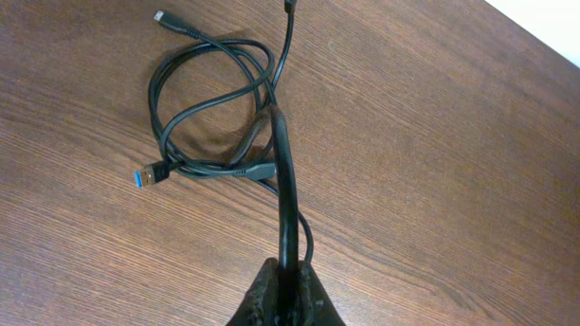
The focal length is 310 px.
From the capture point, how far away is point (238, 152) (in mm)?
311

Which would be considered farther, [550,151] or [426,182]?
[550,151]

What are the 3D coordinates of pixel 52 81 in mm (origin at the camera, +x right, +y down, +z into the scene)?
(-217, -74, 279)

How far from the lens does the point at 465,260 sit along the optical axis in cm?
38.7

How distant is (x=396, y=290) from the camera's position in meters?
0.353

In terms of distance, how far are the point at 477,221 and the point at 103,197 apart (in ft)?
1.426

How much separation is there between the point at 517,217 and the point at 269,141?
0.363m

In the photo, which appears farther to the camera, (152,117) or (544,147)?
(544,147)

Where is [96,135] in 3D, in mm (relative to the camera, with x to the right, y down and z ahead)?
(-180, -25, 284)

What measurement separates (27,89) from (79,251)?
0.498 ft

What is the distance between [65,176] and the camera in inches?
10.76

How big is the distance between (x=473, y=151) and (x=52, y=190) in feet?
1.577

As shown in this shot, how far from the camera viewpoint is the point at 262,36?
34.4cm

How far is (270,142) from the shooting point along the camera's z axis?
328mm

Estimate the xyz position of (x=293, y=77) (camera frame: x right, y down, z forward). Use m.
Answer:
(0.004, -0.097, 0.349)

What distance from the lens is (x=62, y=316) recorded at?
0.855ft

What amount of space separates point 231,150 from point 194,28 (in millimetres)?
133

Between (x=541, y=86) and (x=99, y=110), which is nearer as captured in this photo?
(x=99, y=110)

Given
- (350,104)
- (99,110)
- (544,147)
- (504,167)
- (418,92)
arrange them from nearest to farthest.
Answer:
(99,110) → (350,104) → (418,92) → (504,167) → (544,147)

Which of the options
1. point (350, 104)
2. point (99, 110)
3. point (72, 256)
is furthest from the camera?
point (350, 104)

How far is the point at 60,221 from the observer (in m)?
0.268

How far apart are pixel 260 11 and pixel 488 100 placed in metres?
0.337

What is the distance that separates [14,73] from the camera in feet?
0.891
